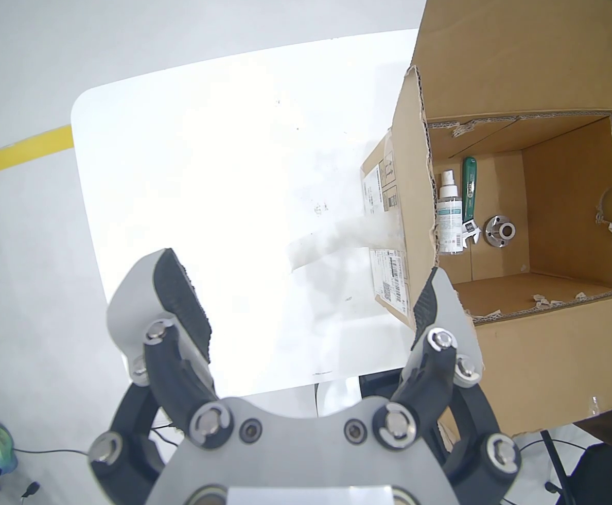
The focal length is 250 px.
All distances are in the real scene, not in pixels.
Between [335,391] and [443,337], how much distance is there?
79.1 centimetres

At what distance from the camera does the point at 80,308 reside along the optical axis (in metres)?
1.028

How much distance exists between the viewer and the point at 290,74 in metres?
0.413

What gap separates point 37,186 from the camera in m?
0.999

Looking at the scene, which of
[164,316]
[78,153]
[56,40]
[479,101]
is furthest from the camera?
[56,40]

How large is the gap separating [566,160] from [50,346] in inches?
70.30

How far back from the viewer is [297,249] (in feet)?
1.416

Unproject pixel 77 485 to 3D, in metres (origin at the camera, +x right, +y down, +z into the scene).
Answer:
(-1.144, 1.160, 1.047)

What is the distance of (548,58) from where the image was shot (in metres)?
0.179

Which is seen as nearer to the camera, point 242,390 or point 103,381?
point 242,390

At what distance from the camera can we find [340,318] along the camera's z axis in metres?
0.442

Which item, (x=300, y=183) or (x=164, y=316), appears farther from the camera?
(x=300, y=183)

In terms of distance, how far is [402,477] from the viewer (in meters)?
0.053

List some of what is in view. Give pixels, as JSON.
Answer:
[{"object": "spray bottle", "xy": [449, 215]}]

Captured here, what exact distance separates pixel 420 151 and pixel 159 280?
0.597 feet

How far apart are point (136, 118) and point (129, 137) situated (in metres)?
0.034

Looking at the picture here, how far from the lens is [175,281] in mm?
101

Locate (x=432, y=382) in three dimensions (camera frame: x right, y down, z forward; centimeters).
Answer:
(3.9, 4.0, 7.3)
